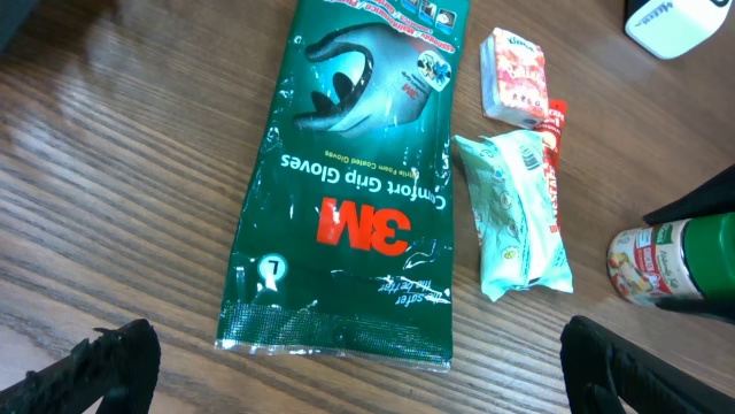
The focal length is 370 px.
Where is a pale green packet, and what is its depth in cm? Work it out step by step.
Pixel: (524, 253)
Opposite edges: (499, 136), (528, 287)
Size in the image = √((528 - 499)² + (287 - 136)²) = 154 px
Actual size ≈ 11.1 cm
Depth = focal length × actual size / size in the image = 370 × 11.1 / 154 = 26.7 cm
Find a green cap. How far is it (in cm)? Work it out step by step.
Pixel: (710, 230)
Opposite edges: (709, 216), (709, 298)
Size in the image = 298 - 216 = 82 px
Actual size ≈ 5.8 cm
Depth = focal length × actual size / size in the image = 370 × 5.8 / 82 = 26.2 cm
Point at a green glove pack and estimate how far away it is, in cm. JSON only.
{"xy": [338, 285], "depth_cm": 21.6}
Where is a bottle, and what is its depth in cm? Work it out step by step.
Pixel: (672, 258)
Opposite edges: (669, 223), (675, 296)
Size in the image = √((675 - 669)² + (296 - 223)²) = 73 px
Actual size ≈ 5.5 cm
Depth = focal length × actual size / size in the image = 370 × 5.5 / 73 = 27.9 cm
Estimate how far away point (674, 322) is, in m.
0.343
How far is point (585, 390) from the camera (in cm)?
8.2
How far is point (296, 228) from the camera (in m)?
0.216
